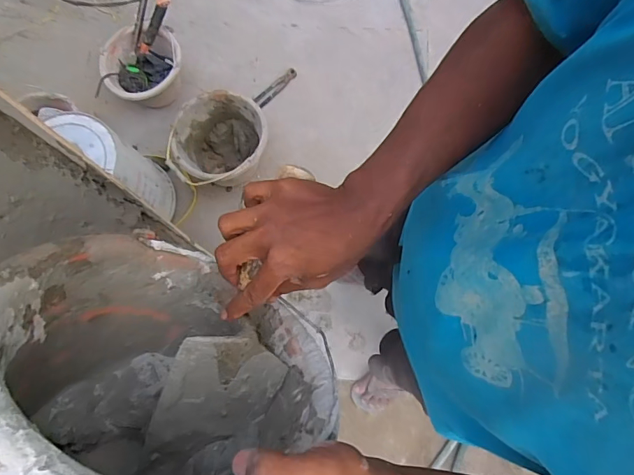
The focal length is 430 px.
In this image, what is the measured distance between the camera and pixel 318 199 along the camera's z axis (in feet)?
1.127

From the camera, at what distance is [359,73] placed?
1.466 m

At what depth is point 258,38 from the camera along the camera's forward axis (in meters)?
1.457

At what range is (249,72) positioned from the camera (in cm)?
143.4

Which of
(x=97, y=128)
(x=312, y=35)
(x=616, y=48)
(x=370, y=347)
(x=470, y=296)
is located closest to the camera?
(x=616, y=48)

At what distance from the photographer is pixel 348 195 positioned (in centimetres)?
34.6

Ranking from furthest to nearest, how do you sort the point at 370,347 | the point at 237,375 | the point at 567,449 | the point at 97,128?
1. the point at 370,347
2. the point at 97,128
3. the point at 237,375
4. the point at 567,449

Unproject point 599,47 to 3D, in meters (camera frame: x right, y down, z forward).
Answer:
(0.135, -0.091, 0.206)

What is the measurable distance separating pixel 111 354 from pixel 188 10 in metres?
1.409

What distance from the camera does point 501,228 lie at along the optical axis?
28.8 cm

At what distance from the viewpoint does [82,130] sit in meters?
1.062

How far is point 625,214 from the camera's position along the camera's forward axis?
0.618 feet

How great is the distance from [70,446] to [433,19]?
147.0cm

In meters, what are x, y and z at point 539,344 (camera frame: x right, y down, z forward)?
(0.128, 0.061, 0.248)

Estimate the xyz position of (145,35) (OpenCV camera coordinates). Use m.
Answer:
(-0.527, -0.619, 1.319)

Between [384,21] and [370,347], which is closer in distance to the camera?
[370,347]

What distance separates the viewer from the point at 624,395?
0.619 feet

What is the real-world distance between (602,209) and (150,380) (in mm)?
390

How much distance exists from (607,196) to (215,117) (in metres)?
1.198

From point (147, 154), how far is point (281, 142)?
423 millimetres

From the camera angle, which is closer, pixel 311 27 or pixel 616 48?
pixel 616 48

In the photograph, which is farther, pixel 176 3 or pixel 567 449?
pixel 176 3

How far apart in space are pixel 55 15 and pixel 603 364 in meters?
1.881
